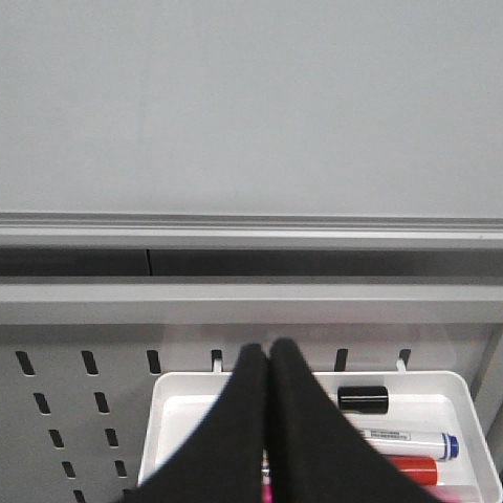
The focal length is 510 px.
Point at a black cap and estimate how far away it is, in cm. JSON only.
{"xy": [362, 399], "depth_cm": 33.4}
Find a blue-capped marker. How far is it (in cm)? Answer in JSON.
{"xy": [411, 441], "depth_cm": 31.2}
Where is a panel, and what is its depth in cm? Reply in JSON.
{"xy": [61, 409], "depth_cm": 36.3}
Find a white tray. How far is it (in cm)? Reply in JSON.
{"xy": [169, 419], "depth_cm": 33.4}
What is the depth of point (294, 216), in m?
0.27
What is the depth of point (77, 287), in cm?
29.1
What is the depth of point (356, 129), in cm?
24.4
